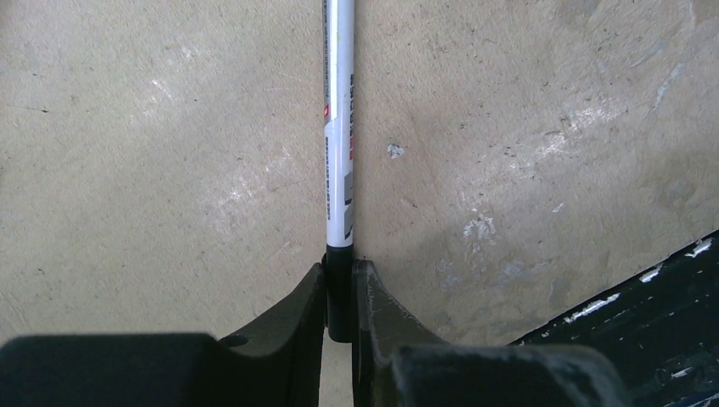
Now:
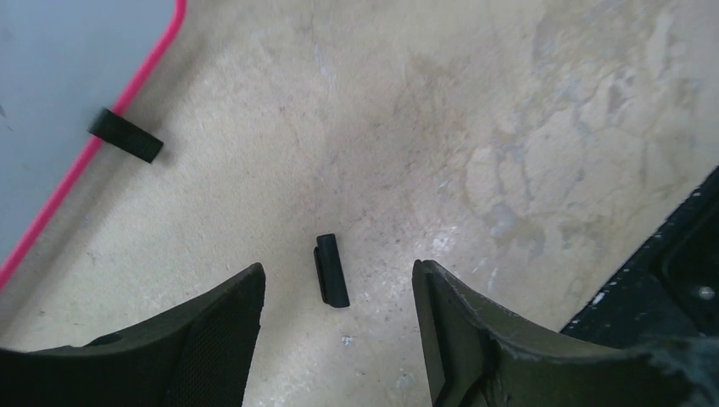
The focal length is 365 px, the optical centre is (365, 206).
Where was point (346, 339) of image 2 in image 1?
[394, 150]
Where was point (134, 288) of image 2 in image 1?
[99, 33]
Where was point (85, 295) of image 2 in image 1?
[39, 35]
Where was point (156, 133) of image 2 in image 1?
out of view
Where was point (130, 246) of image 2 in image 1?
out of view
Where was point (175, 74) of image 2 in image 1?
out of view
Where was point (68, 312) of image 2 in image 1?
[23, 57]
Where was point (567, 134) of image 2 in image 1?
out of view
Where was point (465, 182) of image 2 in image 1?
out of view
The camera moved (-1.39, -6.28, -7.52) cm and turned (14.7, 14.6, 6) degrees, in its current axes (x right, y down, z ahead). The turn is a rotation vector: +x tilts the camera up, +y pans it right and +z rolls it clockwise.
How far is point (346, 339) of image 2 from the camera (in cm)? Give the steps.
Same point in image 1: (394, 150)
Lens distortion: small
Corrected for the turn = (394, 150) rotated by (-14.7, -14.6, -6) degrees = (299, 247)
Shift in y = 247 − 339 = -92 px
Pixels from centre = 247 − 206 = 41 px
Depth = (focal length × move down − pixels from centre × move ahead) / shift = (365 × (-6.28) − 41 × (-7.52)) / (-92) = (-2292.2 − (-308.32)) / (-92) = -1983.88 / (-92) = 21.6 cm
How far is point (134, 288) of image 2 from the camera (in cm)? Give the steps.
Same point in image 1: (99, 33)
Lens distortion: small
Corrected for the turn = (99, 33) rotated by (-14.7, -14.6, -6) degrees = (-61, 146)
Shift in x = -61 − 134 = -195 px
Pixels from centre = -61 − 365 = -426 px
Depth = (focal length × move right − pixels from centre × move ahead) / shift = (365 × (-1.39) − (-426) × (-7.52)) / (-195) = (-507.35 − 3203.52) / (-195) = -3710.87 / (-195) = 19.0 cm
